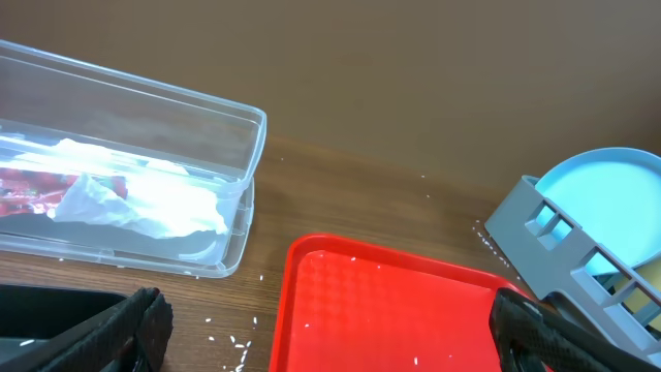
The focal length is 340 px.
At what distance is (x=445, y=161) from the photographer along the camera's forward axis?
67.2 centimetres

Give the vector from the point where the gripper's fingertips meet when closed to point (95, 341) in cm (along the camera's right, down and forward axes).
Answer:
(-4.7, -0.2, -2.8)

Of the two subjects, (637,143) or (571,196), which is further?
(637,143)

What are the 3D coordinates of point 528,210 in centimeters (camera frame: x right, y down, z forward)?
(28.4, 3.4, 48.1)

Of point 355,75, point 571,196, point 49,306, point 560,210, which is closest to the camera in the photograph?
point 49,306

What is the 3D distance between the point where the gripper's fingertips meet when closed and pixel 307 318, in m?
0.219

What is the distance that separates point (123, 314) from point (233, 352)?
0.205 meters

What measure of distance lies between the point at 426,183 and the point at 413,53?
0.233 metres

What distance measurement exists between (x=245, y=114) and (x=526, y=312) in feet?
1.221

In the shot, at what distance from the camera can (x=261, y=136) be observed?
344 mm

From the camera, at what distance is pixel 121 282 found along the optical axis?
0.901ft

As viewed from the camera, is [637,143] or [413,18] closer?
[413,18]

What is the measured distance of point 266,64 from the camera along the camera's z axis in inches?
21.56

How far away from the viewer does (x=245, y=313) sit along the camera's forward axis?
0.937 feet

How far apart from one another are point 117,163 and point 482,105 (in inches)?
23.26

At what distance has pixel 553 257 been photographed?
1.395 ft

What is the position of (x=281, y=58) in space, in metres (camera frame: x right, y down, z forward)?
(-0.081, -0.209, 0.545)

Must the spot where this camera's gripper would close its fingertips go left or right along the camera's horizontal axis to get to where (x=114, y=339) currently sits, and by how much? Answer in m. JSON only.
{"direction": "left", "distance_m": 0.046}

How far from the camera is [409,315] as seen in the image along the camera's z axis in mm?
336

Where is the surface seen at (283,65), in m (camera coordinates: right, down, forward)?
(-0.078, -0.199, 0.551)

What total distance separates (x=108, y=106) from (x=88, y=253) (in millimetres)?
198

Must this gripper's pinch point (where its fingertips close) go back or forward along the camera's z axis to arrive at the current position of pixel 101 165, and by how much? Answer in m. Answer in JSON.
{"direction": "forward", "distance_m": 0.141}

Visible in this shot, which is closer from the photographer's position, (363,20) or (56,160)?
(56,160)

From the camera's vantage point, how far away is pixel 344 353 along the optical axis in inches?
10.97

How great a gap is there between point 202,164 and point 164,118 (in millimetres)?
73

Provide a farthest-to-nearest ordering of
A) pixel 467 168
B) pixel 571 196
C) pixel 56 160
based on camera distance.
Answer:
pixel 467 168
pixel 571 196
pixel 56 160

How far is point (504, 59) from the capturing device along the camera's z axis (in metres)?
0.575
